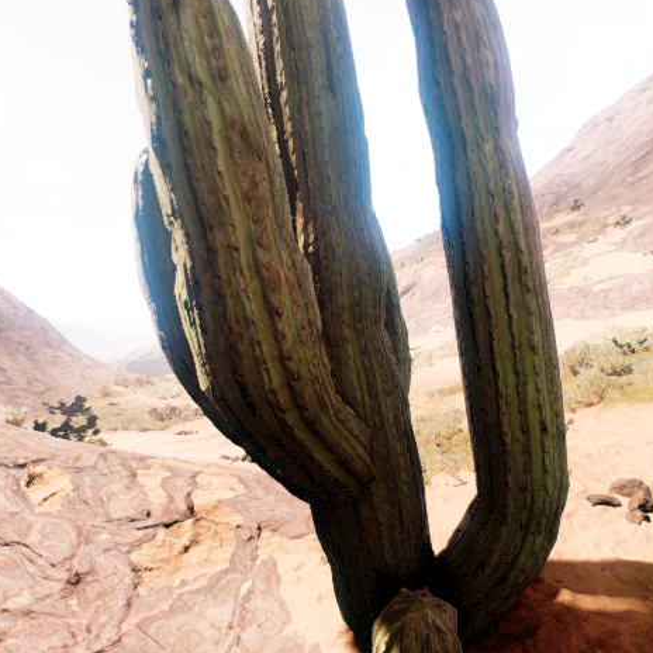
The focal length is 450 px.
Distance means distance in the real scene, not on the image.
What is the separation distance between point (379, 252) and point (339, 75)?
2.33ft

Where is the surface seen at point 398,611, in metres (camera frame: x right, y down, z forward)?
(0.26, 1.03, 1.53)

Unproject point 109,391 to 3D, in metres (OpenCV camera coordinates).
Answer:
(-6.47, 2.04, 14.27)

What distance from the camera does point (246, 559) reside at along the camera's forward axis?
7.71 ft

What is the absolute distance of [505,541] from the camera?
1.65 metres

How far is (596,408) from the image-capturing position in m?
5.01

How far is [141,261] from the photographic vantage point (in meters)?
2.17

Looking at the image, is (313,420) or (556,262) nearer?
(313,420)

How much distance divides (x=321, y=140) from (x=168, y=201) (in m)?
0.75

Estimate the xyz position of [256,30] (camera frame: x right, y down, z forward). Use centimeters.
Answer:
(-26, -117, 194)

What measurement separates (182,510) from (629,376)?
20.0 ft

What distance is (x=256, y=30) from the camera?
1.94m

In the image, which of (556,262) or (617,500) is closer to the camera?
(617,500)

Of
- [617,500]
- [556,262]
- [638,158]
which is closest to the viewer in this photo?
[617,500]

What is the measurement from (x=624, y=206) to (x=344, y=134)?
21.1 m

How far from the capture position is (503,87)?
1738 mm

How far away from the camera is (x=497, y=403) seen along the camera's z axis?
168 cm

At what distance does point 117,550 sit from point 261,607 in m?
0.77

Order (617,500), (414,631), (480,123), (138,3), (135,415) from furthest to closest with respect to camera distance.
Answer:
(135,415)
(617,500)
(480,123)
(414,631)
(138,3)

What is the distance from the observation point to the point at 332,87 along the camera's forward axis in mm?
1873

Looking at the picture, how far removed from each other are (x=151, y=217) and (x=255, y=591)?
71.0 inches

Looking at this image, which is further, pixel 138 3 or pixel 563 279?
pixel 563 279

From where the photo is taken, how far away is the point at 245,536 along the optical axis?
255 cm
